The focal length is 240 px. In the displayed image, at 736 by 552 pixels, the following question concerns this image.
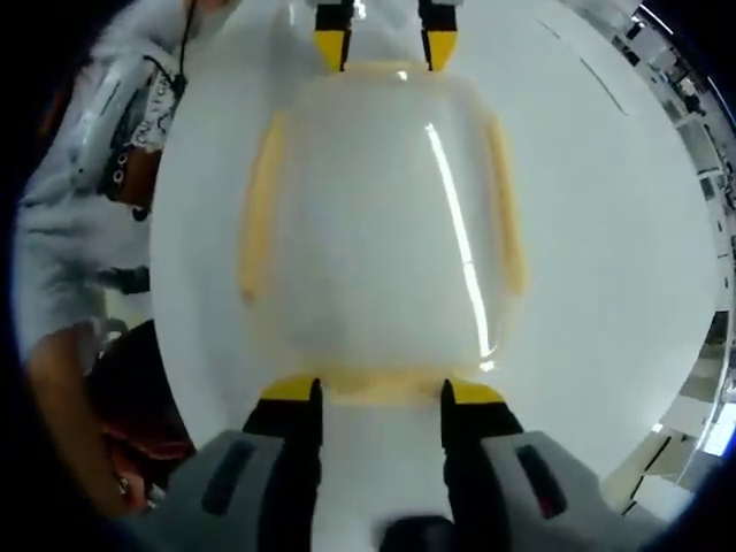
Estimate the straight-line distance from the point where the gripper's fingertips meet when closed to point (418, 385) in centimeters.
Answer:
1.2

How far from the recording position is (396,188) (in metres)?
0.127

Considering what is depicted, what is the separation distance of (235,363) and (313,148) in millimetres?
141

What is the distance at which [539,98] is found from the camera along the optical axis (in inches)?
5.24

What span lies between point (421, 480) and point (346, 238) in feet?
0.515

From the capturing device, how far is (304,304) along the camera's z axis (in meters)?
0.123

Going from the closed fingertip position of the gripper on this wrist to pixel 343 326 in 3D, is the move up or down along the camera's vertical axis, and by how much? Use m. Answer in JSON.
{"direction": "up", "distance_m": 0.030}

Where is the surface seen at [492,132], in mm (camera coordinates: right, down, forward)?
(75, -98, 130)

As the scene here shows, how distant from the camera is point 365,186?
0.127 m

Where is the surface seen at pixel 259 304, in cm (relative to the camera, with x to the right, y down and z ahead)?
(-6.9, 1.5, 12.3)

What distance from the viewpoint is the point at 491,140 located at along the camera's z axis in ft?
0.423

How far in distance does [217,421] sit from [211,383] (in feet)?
0.100

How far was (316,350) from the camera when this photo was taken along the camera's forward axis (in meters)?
0.121

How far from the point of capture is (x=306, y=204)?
0.127 meters

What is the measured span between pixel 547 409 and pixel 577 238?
11.7 centimetres

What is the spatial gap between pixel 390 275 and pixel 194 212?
5.70 inches

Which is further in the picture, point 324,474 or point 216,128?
point 216,128

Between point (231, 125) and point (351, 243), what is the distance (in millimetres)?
144

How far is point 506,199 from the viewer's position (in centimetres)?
12.5

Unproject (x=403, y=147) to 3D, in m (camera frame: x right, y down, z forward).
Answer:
(0.013, -0.077, 0.129)

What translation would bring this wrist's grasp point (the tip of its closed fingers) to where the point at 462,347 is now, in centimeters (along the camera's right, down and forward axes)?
(3.2, -1.8, -0.8)

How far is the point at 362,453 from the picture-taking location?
0.378 ft

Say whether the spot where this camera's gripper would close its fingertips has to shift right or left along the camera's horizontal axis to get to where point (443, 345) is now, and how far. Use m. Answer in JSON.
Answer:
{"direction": "right", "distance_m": 0.021}
